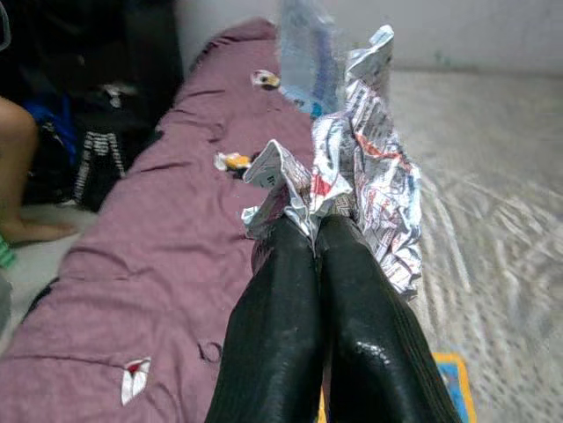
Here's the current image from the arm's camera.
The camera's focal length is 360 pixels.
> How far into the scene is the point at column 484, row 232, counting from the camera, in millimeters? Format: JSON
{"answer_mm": 640}
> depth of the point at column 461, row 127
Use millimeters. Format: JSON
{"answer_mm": 945}
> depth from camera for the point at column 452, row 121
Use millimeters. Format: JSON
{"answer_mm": 971}
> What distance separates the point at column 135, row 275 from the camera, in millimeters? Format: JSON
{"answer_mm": 517}
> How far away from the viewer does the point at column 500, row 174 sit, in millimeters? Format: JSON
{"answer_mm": 783}
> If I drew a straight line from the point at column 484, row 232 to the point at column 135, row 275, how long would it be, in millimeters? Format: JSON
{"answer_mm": 590}
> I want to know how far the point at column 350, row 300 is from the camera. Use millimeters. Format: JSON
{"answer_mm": 61}
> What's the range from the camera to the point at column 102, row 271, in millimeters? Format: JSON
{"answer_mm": 529}
